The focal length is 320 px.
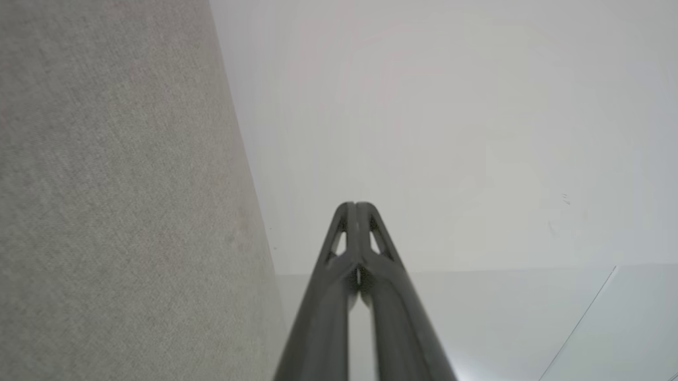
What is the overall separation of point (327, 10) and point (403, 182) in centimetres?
35.6

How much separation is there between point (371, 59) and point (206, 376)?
1.563 ft

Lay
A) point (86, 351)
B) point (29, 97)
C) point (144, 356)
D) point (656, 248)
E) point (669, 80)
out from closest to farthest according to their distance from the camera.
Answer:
point (29, 97) < point (86, 351) < point (144, 356) < point (669, 80) < point (656, 248)

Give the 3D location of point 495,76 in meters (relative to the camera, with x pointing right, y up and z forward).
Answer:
(0.255, 0.187, 0.502)

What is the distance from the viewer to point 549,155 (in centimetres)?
57.5

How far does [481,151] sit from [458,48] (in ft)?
0.666

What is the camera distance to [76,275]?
0.561ft

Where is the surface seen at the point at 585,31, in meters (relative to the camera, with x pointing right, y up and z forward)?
(0.362, 0.232, 0.429)

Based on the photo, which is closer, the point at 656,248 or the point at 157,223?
the point at 157,223

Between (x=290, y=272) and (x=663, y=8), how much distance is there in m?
0.918

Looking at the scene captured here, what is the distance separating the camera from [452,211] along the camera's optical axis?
2.270 ft

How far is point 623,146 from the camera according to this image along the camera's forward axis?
0.536 m

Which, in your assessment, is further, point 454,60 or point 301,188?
point 301,188

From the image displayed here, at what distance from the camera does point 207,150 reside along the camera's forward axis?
301 mm

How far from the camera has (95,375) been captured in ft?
0.613

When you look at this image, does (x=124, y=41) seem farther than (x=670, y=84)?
No

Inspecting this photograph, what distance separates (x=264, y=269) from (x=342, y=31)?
38.8 centimetres

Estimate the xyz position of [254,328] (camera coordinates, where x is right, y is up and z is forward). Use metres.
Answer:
(-0.110, -0.179, 0.446)

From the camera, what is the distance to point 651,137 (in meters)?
0.516

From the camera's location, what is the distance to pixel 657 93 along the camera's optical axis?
466 millimetres

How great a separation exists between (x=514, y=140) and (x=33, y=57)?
2.051ft

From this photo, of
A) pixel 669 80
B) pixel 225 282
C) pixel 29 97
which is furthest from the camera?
pixel 669 80

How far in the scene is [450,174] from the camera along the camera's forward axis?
641mm
